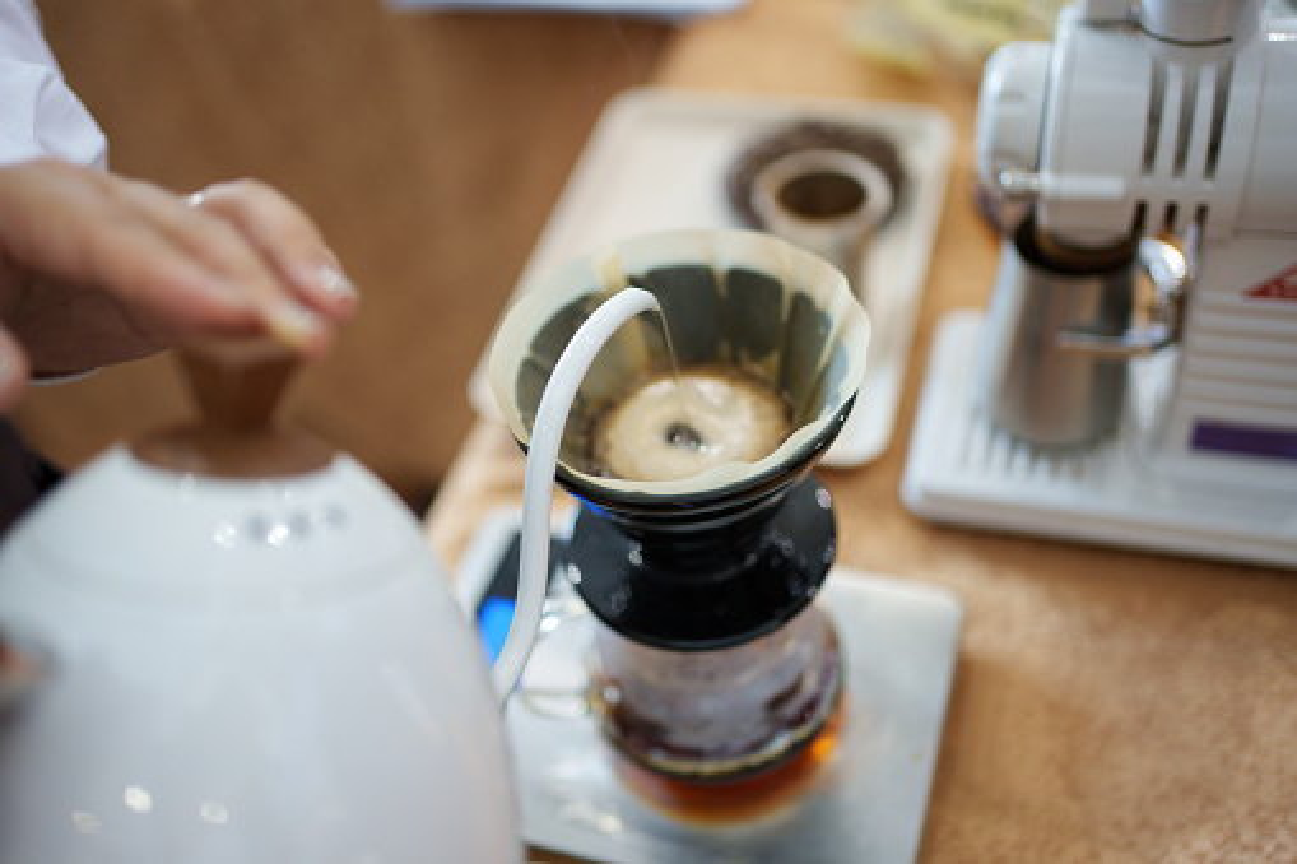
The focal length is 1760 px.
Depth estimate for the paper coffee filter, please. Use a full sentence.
Seen from the camera, the paper coffee filter lies at a depth of 60.0 centimeters.
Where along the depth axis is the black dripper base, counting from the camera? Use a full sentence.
The black dripper base lies at roughly 58.5 centimeters from the camera.
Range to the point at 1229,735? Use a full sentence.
The z-distance from the camera to the point at 1229,735 is 63.9 centimeters.
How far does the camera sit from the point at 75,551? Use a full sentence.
The camera's distance to the point at 75,551 comes out to 43.1 centimeters.
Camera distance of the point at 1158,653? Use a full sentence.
From the viewpoint of this photo, the point at 1158,653 is 66.8 centimeters away.
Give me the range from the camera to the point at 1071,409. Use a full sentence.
The camera depth at the point at 1071,409 is 70.5 centimeters.
